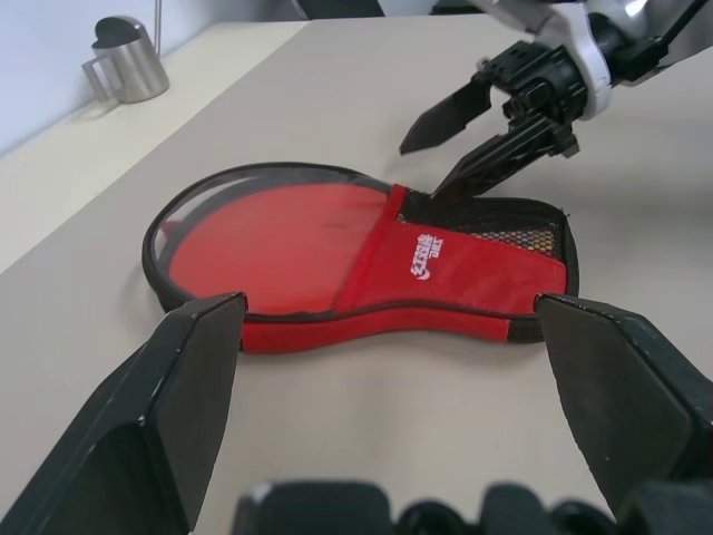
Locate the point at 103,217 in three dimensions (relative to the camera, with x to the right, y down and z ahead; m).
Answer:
(-0.217, -0.048, 0.375)

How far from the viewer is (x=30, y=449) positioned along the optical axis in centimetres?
22.6

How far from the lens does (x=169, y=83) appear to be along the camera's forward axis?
1.963ft

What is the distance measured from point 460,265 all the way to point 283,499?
205mm

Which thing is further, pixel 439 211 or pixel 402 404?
pixel 439 211

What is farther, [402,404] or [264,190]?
[264,190]

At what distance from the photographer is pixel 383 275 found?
0.800ft

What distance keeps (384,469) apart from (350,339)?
0.230 ft

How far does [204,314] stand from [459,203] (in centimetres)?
23.4

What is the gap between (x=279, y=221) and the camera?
31.6 cm

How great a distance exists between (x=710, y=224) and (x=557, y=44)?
150mm

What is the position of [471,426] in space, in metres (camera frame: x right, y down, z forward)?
(0.053, 0.070, 0.201)

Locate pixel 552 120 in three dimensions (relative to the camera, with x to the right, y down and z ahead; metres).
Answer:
(0.114, -0.089, 0.254)

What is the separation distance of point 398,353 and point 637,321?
16.6 cm

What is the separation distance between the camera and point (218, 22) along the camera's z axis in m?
0.784

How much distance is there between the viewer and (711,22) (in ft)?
0.760

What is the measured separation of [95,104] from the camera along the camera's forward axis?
58.5cm

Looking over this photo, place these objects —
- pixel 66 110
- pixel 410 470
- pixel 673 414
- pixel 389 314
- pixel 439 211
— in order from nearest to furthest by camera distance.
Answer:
pixel 673 414 → pixel 410 470 → pixel 389 314 → pixel 439 211 → pixel 66 110

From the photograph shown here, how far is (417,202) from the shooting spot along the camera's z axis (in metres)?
0.300

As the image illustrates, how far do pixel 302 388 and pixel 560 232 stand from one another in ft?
0.565

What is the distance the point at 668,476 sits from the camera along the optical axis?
0.203 ft

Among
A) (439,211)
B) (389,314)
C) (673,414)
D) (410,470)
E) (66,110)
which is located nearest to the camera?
(673,414)
